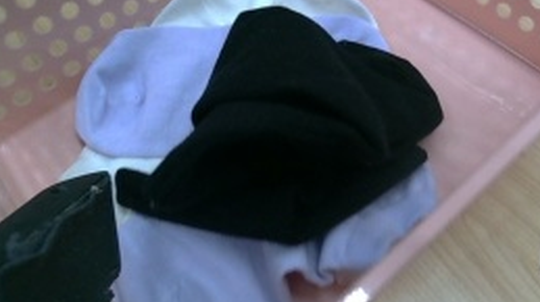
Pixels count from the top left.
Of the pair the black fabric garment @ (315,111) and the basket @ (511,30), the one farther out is the basket.
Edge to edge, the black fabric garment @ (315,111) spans 0.08 metres.
